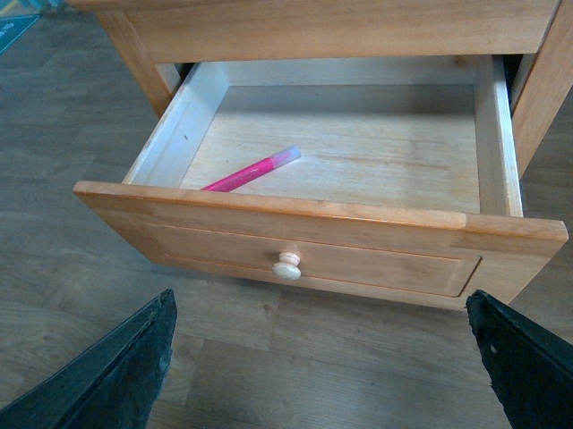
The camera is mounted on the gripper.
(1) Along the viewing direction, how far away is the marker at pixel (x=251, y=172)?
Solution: Around 417 mm
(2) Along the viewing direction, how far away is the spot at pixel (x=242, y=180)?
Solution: Around 417 mm
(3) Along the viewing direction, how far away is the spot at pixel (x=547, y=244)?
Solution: Around 214 mm
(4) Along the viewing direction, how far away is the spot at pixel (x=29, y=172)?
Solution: Around 1017 mm
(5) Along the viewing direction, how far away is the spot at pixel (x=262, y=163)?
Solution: Around 422 mm
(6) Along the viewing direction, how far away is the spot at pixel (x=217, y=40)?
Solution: Around 353 mm
